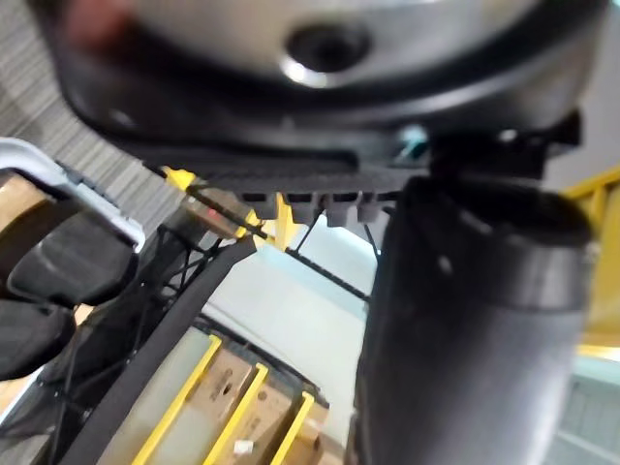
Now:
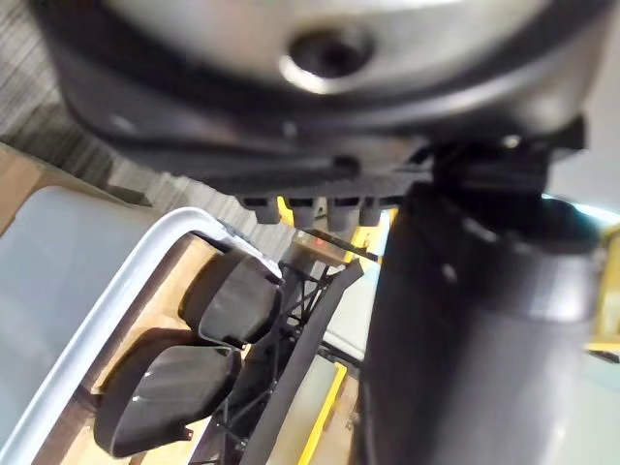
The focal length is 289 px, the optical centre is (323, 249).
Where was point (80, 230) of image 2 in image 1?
out of view
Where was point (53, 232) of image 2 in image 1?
out of view
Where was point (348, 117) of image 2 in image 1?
moved
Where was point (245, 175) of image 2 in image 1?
on the gripper
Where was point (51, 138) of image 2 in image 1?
out of view
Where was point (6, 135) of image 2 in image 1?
out of view
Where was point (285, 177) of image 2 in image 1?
on the gripper
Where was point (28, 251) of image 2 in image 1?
out of view
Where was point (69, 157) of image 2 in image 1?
out of view
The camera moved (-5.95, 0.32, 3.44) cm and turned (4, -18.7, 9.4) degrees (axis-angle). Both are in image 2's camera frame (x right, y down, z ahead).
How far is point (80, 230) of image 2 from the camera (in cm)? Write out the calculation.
In image 1: out of view, so can't triangulate
Depth ≈ 38.7 cm
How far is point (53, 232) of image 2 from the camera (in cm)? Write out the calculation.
In image 1: out of view, so can't triangulate
Depth ≈ 40.5 cm
